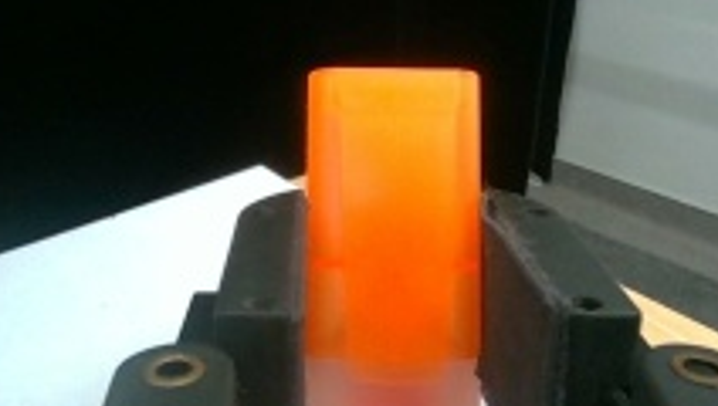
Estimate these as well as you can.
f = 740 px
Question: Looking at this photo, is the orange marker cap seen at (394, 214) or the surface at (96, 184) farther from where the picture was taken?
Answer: surface at (96, 184)

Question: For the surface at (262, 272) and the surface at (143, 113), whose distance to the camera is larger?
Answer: surface at (143, 113)

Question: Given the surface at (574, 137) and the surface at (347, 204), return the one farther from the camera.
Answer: surface at (574, 137)

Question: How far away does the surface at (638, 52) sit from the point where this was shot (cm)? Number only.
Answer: 163.2

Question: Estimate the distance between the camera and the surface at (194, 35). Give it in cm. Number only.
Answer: 102.5

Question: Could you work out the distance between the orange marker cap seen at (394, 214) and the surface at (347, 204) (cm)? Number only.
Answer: 0.6

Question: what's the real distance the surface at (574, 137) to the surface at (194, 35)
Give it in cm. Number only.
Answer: 111.6

